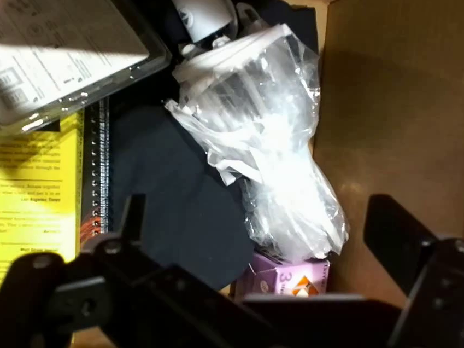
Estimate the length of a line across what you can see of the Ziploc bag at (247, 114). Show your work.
Actual size ≈ 17.9 cm
Endpoints: (234, 41), (271, 248)
Size in pixels = √((271 - 234)² + (248 - 41)²) = 210 px
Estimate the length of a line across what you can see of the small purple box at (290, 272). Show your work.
Actual size ≈ 7.8 cm
Endpoints: (241, 275), (328, 271)
Size in pixels = √((328 - 241)² + (275 - 271)²) = 87 px
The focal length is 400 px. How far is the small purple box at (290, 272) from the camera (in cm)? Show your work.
Distance from the camera = focal length × actual size / size in pixels = 400 × 7.8 / 87 = 35.9 cm
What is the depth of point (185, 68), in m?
0.308
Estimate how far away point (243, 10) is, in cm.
31.8
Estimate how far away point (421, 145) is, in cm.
28.5
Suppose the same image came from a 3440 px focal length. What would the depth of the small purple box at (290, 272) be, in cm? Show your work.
Distance from the camera = focal length × actual size / size in pixels = 3440 × 7.8 / 87 = 308.4 cm
